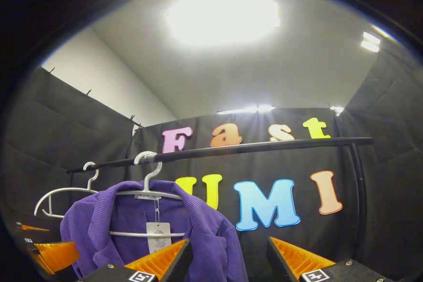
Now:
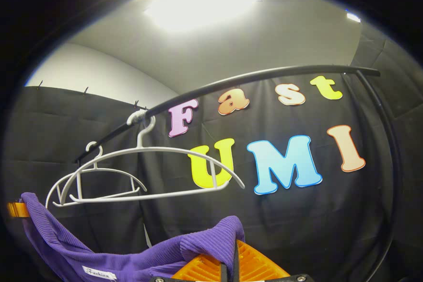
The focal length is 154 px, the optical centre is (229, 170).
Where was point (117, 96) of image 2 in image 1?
[115, 105]
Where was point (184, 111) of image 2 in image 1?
[178, 137]
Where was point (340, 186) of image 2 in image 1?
[316, 226]
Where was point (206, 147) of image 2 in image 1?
[194, 179]
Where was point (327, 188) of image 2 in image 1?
[304, 227]
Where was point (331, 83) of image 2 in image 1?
[323, 126]
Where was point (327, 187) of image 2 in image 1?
[304, 227]
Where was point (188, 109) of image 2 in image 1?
[182, 136]
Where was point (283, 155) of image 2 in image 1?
[267, 197]
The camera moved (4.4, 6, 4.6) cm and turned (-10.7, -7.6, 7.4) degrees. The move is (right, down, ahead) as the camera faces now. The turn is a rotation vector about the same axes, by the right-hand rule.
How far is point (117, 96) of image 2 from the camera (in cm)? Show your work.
Match in image 1: (115, 105)
Lens distortion: too large to triangulate
Depth by eye: about 127.5 cm
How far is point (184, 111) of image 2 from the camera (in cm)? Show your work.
Match in image 1: (178, 137)
Lens distortion: too large to triangulate
Depth by eye: about 105.7 cm
